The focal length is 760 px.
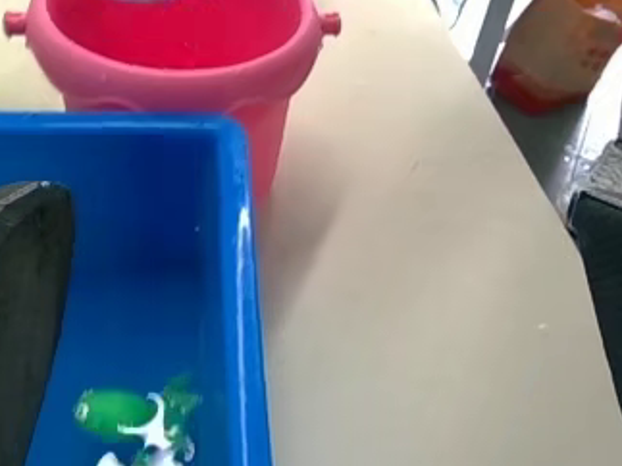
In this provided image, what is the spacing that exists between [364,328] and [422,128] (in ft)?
0.528

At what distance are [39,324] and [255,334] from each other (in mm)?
131

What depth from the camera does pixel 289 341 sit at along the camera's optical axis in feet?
0.993

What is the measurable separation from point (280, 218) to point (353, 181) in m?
0.049

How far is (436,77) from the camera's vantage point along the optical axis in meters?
0.480

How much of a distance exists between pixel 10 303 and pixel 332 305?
25.5 centimetres

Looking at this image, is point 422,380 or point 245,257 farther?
point 422,380

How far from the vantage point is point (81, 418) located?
0.817 ft

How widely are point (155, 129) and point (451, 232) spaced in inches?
6.46

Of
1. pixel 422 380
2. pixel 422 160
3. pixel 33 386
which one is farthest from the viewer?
pixel 422 160

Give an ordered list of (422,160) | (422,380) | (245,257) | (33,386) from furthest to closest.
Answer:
1. (422,160)
2. (422,380)
3. (245,257)
4. (33,386)

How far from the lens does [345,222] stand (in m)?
0.367

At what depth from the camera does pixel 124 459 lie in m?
0.241

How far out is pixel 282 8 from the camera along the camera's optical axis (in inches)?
13.16

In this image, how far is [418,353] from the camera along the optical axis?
31.0 centimetres

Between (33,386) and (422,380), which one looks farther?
(422,380)

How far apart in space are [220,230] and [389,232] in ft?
0.470

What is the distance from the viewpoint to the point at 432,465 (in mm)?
269

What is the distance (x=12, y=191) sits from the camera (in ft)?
0.270

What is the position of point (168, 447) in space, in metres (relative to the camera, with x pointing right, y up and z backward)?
(-0.046, -0.070, -0.245)

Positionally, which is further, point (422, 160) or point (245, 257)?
point (422, 160)

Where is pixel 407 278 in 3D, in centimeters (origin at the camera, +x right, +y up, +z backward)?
(4.3, -2.0, -34.2)

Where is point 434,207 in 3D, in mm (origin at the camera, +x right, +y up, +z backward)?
(61, 13, -382)
